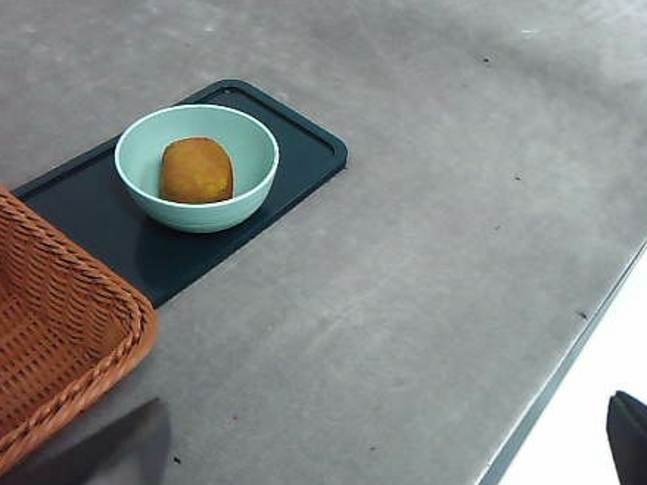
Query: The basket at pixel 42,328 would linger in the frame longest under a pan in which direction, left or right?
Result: Left
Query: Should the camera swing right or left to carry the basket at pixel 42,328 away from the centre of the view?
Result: Right
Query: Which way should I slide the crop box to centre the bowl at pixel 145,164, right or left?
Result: Left
